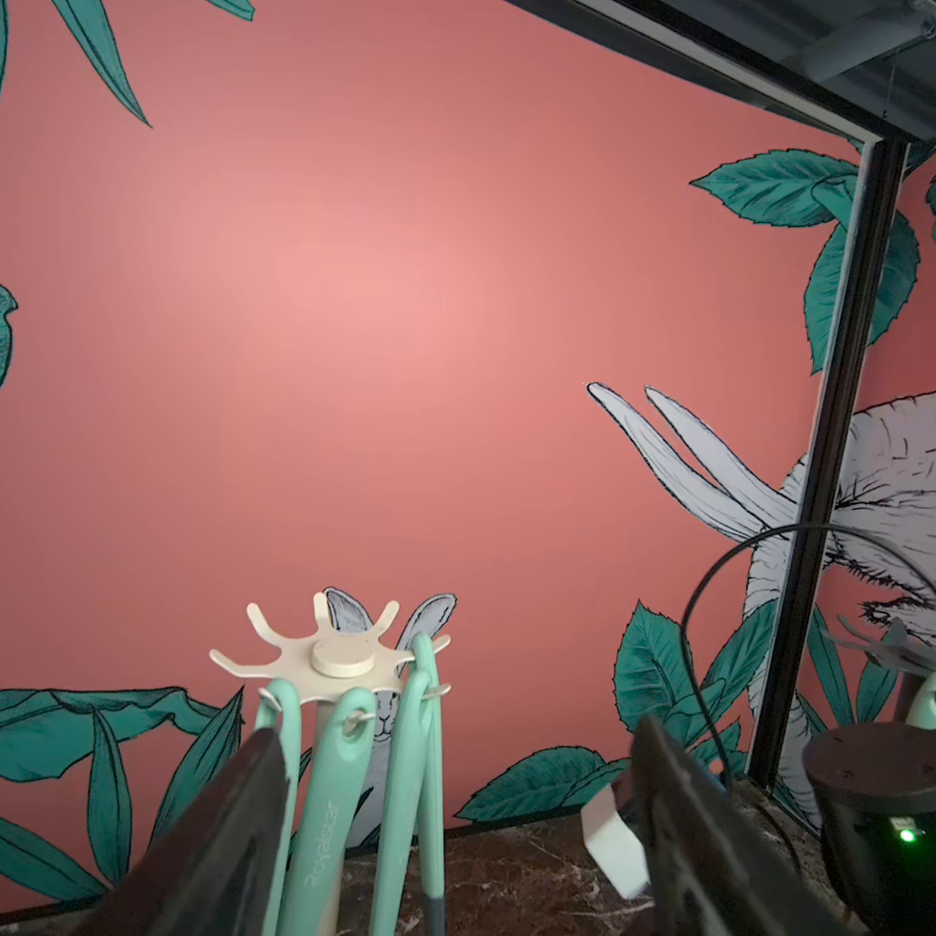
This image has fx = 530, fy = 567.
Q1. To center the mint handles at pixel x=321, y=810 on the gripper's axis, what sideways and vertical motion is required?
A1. Left by 48 mm / down by 105 mm.

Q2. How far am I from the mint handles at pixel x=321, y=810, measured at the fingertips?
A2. About 127 mm.

